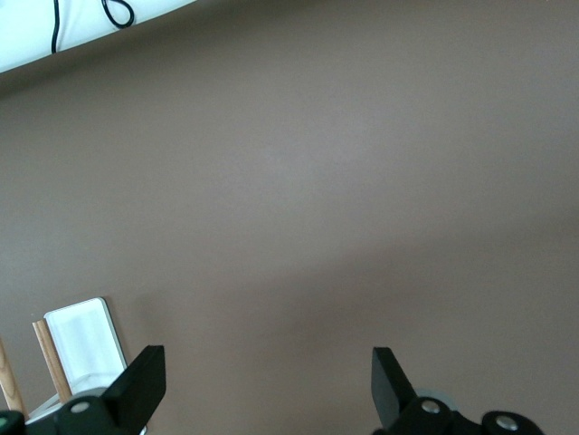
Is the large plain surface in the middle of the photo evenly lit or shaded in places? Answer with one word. Shaded
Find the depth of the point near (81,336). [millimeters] Maybe 576 mm.
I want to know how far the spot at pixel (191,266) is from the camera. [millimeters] I'd estimate 551 mm.
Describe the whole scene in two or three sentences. A plain brownish-grey surface fills most of the view, with a bright white area and black cord at the top left. Two black gripper fingers reach in from the bottom corners. Near the left one are a white piece with rounded corners and some light wooden rods.
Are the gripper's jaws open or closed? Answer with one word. Open
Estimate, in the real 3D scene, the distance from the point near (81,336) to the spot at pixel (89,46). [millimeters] Straight line: 469 mm.
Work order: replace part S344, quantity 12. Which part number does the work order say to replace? Part S344
